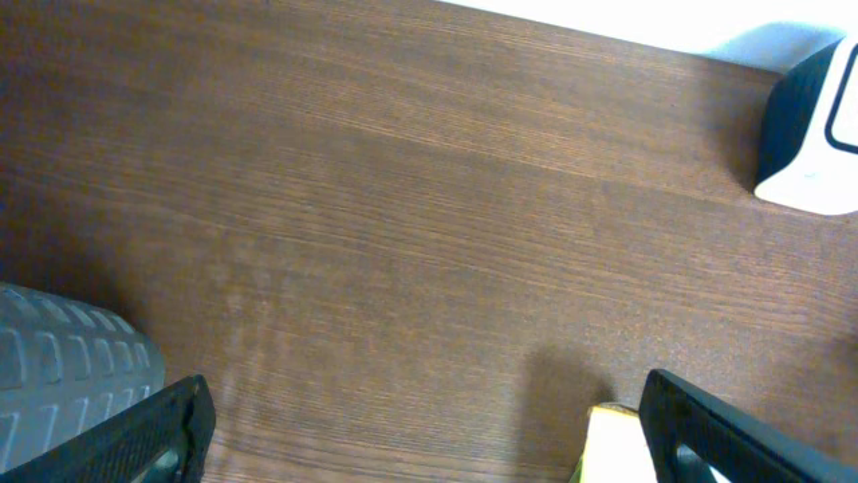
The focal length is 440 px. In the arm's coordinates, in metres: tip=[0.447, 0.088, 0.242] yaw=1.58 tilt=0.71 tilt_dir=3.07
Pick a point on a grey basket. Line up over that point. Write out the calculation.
Grey basket: pixel (82, 364)
Going straight down, the gripper lands at: (405, 364)
Gap right in the image ~ -0.172 m
Gap up in the image ~ 0.002 m
Image right, in the arm's axes = (cos(yaw), sin(yaw)) = (cos(1.58), sin(1.58)) = (-0.009, 1.000)
Image up, in the arm's axes = (-sin(yaw), cos(yaw)) = (-1.000, -0.009)
Move = gap right * image right + gap up * image up = -0.172 * (-0.009, 1.000) + 0.002 * (-1.000, -0.009) = (0.000, -0.172) m
Target = tip + move = (0.447, 0.088) + (0.000, -0.172) = (0.447, -0.084) m
Length of the move = sqrt(0.000**2 + (-0.172)**2) = 0.172 m
Already lined up (within 0.02 m)? 0.172 >= 0.02, so no
